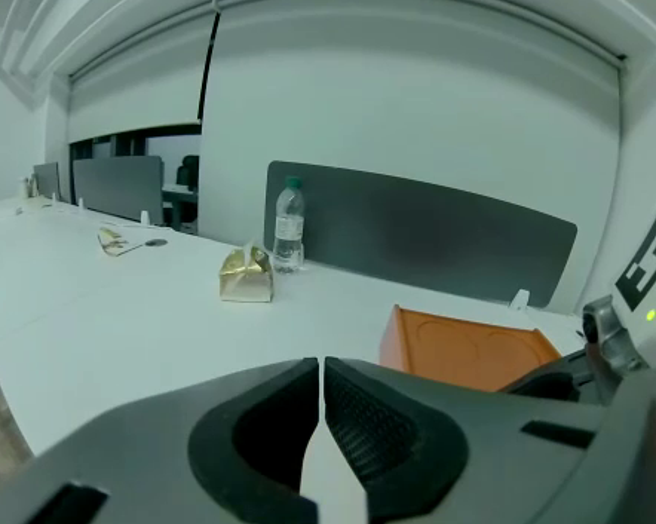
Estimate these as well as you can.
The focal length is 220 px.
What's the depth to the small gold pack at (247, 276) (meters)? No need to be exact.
Around 0.38 meters.
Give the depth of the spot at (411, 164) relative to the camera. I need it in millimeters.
Around 668 millimeters.
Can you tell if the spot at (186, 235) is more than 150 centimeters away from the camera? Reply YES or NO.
NO.
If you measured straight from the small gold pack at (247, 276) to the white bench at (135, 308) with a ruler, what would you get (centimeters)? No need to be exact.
Around 20 centimeters.
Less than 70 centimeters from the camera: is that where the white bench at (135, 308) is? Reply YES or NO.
YES.
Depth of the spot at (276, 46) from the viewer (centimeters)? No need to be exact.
Around 62 centimeters.
